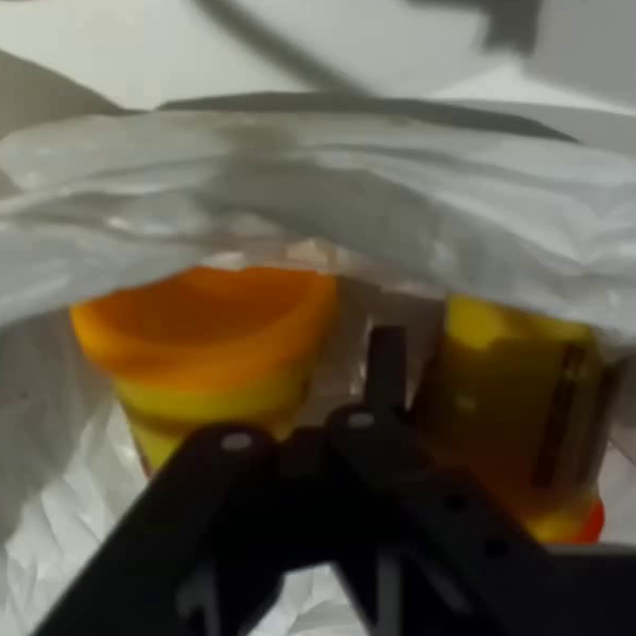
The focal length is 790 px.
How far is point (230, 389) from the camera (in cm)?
15.1
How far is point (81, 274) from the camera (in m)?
0.142
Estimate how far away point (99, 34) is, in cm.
16.1
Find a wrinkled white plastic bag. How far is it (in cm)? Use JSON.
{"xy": [541, 220], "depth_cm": 15.4}
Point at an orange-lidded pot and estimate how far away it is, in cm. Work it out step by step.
Pixel: (202, 341)
Opposite edges: (114, 385), (328, 329)
Size in the image = √((328 − 114)² + (385 − 329)²) = 221 px
Physical size ≈ 4.2 cm
Distance from the camera = focal length × physical size / size in the image = 790 × 4.2 / 221 = 15.0 cm
